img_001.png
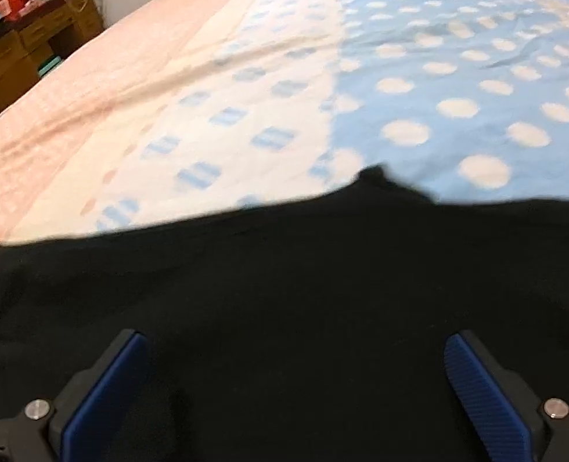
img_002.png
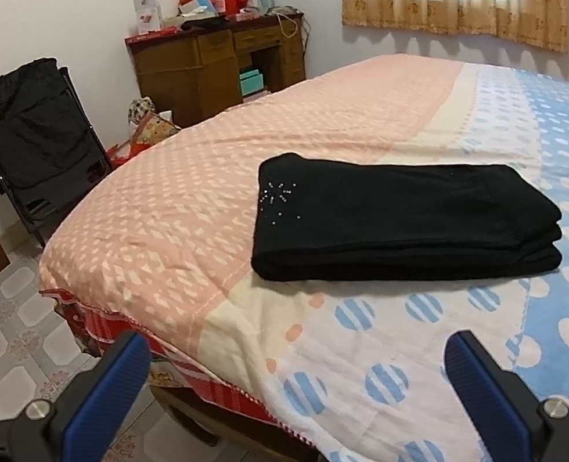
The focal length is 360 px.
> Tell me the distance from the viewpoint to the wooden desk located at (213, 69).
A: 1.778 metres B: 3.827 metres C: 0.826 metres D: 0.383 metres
A: 1.778 metres
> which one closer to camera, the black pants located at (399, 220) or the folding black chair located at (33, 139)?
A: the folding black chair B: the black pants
B: the black pants
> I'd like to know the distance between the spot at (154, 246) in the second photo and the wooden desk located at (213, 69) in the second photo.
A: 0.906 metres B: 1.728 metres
B: 1.728 metres
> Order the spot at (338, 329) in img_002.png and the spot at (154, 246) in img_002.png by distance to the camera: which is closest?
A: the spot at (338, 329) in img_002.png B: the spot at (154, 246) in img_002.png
A: the spot at (338, 329) in img_002.png
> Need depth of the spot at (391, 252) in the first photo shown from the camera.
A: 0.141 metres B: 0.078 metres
A: 0.141 metres
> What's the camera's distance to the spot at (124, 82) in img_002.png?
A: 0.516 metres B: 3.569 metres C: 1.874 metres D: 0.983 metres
C: 1.874 metres
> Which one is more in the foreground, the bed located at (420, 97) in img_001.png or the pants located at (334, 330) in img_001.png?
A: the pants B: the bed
A: the pants
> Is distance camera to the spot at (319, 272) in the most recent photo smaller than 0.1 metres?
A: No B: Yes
A: No
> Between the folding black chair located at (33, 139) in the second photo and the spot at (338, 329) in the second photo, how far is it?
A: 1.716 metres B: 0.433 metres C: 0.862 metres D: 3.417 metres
A: 1.716 metres
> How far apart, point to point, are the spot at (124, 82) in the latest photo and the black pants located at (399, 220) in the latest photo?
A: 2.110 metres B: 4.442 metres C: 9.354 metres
A: 2.110 metres
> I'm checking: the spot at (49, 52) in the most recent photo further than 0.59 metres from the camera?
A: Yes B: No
A: Yes
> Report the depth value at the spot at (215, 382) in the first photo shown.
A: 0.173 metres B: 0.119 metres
B: 0.119 metres
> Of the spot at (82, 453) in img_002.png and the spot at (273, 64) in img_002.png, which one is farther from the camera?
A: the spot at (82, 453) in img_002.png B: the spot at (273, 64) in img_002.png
B: the spot at (273, 64) in img_002.png
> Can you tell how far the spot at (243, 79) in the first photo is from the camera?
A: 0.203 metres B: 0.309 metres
B: 0.309 metres
